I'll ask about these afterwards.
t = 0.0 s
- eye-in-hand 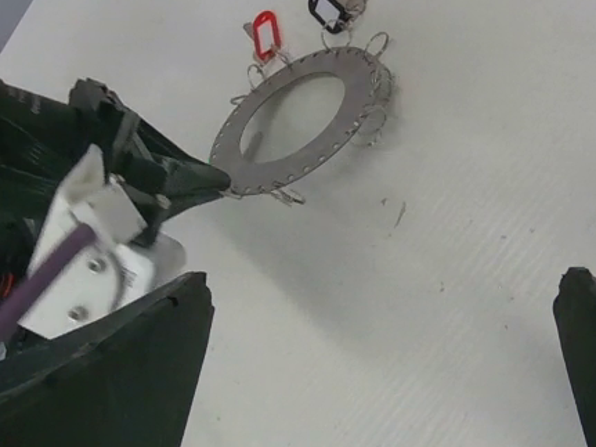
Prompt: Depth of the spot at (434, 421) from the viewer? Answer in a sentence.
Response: The distance between the lens and the spot at (434, 421) is 33.2 centimetres.

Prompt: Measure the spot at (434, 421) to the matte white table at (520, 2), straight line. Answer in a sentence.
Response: A straight line from the spot at (434, 421) to the matte white table at (520, 2) would be 26.1 centimetres long.

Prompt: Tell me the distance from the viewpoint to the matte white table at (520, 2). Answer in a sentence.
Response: The depth of the matte white table at (520, 2) is 35.8 centimetres.

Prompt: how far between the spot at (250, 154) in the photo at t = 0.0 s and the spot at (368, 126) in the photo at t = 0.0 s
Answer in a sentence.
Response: The actual distance between the spot at (250, 154) in the photo at t = 0.0 s and the spot at (368, 126) in the photo at t = 0.0 s is close to 10.7 centimetres.

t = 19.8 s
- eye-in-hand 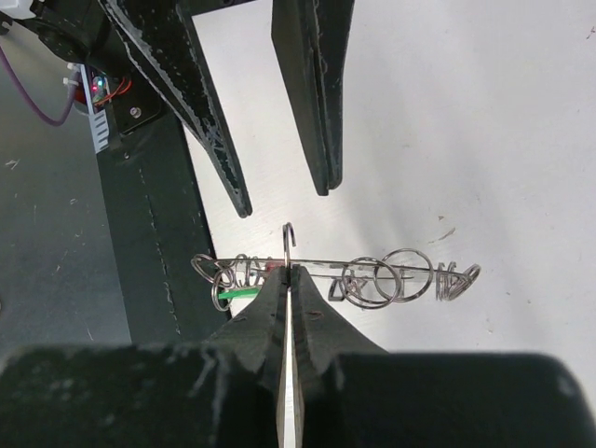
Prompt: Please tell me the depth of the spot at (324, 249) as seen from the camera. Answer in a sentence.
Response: The camera is separated from the spot at (324, 249) by 40.6 centimetres.

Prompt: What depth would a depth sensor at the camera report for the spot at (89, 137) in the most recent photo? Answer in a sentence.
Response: Measured from the camera, the spot at (89, 137) in the most recent photo is 53.7 centimetres away.

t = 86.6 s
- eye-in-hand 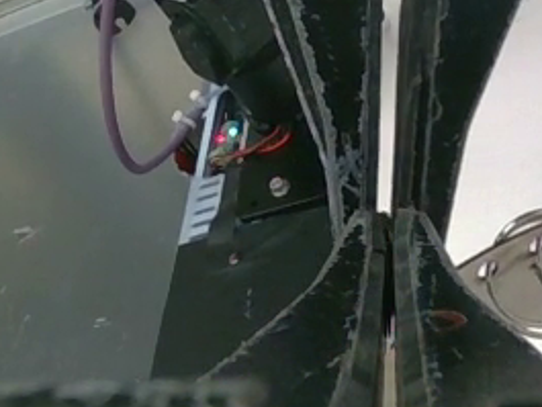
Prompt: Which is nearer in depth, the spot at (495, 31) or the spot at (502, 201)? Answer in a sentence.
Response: Weighing the spot at (495, 31) against the spot at (502, 201) for camera distance, the nearer is the spot at (495, 31).

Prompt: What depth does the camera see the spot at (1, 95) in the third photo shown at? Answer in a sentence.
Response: The range from the camera to the spot at (1, 95) in the third photo shown is 88.4 centimetres.

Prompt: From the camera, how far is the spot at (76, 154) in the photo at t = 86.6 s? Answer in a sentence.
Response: Measured from the camera, the spot at (76, 154) in the photo at t = 86.6 s is 75.5 centimetres away.

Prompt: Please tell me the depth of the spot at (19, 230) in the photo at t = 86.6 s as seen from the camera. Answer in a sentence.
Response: Along the camera's viewing axis, the spot at (19, 230) in the photo at t = 86.6 s is 73.1 centimetres out.

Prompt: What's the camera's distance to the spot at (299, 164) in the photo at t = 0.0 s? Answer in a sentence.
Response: Relative to the camera, the spot at (299, 164) in the photo at t = 0.0 s sits at a depth of 40.2 centimetres.

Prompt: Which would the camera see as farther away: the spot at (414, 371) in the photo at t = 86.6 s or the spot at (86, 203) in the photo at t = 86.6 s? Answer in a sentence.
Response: As for the spot at (414, 371) in the photo at t = 86.6 s and the spot at (86, 203) in the photo at t = 86.6 s, the farther away is the spot at (86, 203) in the photo at t = 86.6 s.

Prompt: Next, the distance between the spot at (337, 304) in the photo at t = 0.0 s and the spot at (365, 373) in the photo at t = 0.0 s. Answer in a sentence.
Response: A string stretched from the spot at (337, 304) in the photo at t = 0.0 s to the spot at (365, 373) in the photo at t = 0.0 s would measure 4.8 centimetres.

